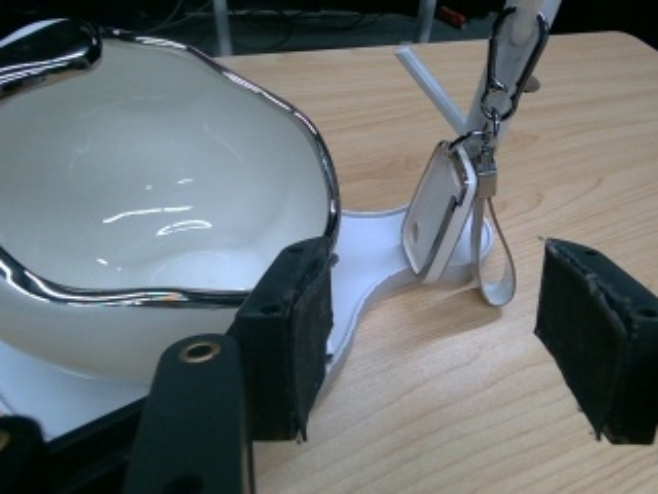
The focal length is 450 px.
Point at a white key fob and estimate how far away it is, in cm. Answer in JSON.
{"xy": [439, 210], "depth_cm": 21.6}
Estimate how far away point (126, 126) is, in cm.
19.4
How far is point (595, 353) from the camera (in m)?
0.080
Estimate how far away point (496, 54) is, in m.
0.181
